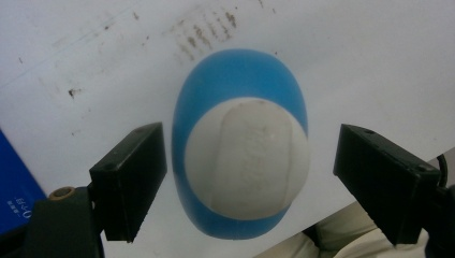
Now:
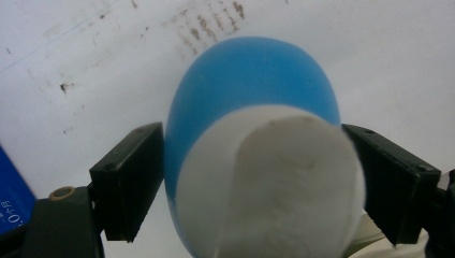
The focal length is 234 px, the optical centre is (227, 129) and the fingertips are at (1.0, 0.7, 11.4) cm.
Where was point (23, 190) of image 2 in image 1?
[34, 189]
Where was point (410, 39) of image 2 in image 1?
[386, 43]
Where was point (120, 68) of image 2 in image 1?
[124, 74]
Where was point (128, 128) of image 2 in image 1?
[130, 129]
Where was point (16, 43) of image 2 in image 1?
[28, 53]
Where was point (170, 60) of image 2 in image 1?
[169, 66]
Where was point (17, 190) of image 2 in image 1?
[29, 189]
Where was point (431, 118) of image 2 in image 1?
[409, 115]
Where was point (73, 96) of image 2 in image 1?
[80, 100]
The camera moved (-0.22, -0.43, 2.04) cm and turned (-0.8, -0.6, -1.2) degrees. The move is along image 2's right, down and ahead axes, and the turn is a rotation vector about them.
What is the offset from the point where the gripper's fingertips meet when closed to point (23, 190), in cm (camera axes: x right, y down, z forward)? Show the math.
Match in image 1: (34, 189)
Lens distortion: small
With the camera's turn undone = (34, 189) rotated by (0.8, 0.6, 1.2) degrees = (38, 181)
Parallax in x = 38 − 23 = 15 px
Pixels from centre = 38 − 227 = -189 px
Depth = (focal length × move right − pixels from centre × move ahead) ÷ parallax = (234 × (-0.22) − (-189) × 2.04) ÷ 15 = (-51.48 − (-385.56)) ÷ 15 = 334.08 ÷ 15 = 22.3 cm
Right of the camera ≈ -19.7 cm
Down from the camera ≈ 5.9 cm
Offset = (right, down, depth) − fingertips = (-19.7, 5.9, 22.3) − (1.0, 0.7, 11.4) = (-20.7, 5.2, 10.9) cm
Between the fingers? no
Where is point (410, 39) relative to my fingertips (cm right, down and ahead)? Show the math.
Match in image 1: (386, 43)
Lens distortion: small
With the camera's turn undone = (386, 43) rotated by (0.8, 0.6, 1.2) degrees = (392, 42)
Parallax in x = 392 − 410 = -18 px
Pixels from centre = 392 − 227 = 165 px
Depth = (focal length × move right − pixels from centre × move ahead) ÷ parallax = (234 × (-0.22) − 165 × 2.04) ÷ (-18) = (-51.48 − 336.6) ÷ (-18) = -388.08 ÷ (-18) = 21.6 cm
Right of the camera ≈ 17.1 cm
Down from the camera ≈ -8.4 cm
Offset = (right, down, depth) − fingertips = (17.1, -8.4, 21.6) − (1.0, 0.7, 11.4) = (16.1, -9.1, 10.2) cm
Between the fingers? no
